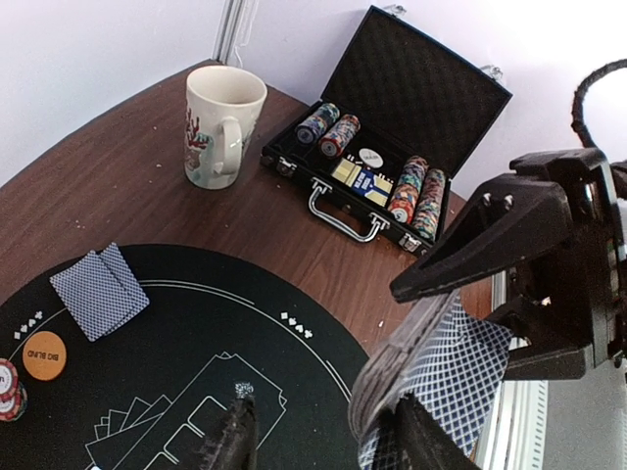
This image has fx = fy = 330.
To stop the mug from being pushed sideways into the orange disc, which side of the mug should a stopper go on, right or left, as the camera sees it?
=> Left.
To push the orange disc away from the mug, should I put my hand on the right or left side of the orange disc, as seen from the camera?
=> Right.
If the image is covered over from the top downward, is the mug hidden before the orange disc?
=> Yes.
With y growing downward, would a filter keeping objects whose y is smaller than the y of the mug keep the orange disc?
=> No.
